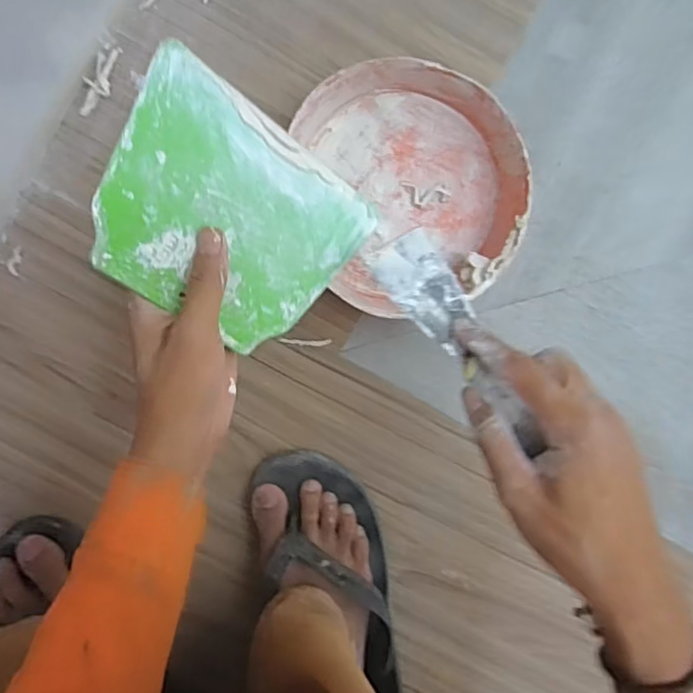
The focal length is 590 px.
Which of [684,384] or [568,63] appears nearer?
[568,63]

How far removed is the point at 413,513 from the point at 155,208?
0.370 metres

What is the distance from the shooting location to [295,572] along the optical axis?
514mm

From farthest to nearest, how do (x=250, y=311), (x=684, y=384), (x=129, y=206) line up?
(x=684, y=384) > (x=250, y=311) > (x=129, y=206)

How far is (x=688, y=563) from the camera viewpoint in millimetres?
602

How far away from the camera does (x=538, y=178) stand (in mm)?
542

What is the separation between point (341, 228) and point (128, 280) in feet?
0.451

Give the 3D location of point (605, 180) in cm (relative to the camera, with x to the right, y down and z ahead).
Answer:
(24.1, -15.7, 55.4)

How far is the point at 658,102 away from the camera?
1.790 feet

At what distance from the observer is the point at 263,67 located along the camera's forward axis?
0.498 m

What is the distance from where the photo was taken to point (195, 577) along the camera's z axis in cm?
54.0

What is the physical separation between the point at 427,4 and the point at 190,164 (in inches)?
12.95

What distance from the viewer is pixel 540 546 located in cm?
33.1

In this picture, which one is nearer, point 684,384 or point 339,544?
point 339,544

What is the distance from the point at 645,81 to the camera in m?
0.542

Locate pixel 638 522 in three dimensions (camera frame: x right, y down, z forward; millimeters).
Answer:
(148, 87, 327)

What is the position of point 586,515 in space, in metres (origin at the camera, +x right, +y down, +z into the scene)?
(0.119, 0.082, 0.318)

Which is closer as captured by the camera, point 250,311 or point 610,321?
point 250,311

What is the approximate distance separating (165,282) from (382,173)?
0.860 ft

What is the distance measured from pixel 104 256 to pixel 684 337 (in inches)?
20.60

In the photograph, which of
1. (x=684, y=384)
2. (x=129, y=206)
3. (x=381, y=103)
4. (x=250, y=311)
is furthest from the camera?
(x=684, y=384)

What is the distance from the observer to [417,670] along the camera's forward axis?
588 millimetres

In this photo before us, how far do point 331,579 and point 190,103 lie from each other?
37.7 centimetres
